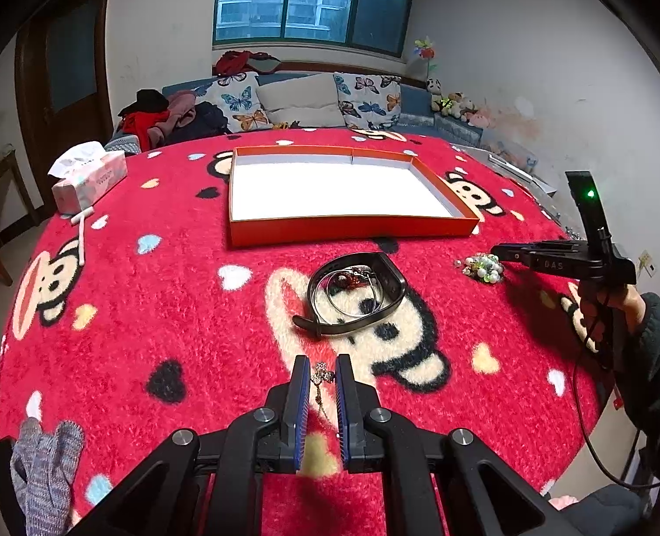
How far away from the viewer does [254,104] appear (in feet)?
4.91

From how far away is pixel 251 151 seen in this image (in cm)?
35.5

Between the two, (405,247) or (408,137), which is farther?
(408,137)

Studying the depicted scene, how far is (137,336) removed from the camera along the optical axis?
0.545 ft

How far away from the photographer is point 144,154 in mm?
415

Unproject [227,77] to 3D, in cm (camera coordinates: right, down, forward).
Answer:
(-64.8, -126.4, 134.4)

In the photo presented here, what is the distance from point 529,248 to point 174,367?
34.2cm

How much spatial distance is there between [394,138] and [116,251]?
23.46 inches

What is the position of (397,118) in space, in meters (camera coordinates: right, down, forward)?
(0.562, -1.258, 1.952)

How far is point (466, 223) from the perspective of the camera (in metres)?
0.30

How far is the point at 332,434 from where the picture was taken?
142 millimetres

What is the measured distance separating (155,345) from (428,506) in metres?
0.20

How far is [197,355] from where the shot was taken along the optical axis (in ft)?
0.55

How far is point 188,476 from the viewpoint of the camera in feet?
0.14

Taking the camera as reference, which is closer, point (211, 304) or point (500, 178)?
point (211, 304)

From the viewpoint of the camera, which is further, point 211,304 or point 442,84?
point 442,84

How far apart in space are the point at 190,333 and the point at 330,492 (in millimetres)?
146
